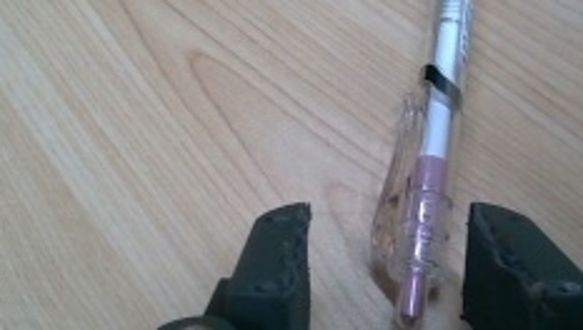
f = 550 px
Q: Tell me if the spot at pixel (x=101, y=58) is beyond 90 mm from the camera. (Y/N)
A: Y
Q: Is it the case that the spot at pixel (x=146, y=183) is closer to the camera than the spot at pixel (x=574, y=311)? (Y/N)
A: N
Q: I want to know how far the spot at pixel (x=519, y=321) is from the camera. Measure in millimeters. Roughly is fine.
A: Around 69 mm
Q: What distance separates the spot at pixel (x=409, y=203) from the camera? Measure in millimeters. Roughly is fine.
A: Around 115 mm
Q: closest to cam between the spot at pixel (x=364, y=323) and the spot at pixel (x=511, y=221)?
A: The spot at pixel (x=511, y=221)
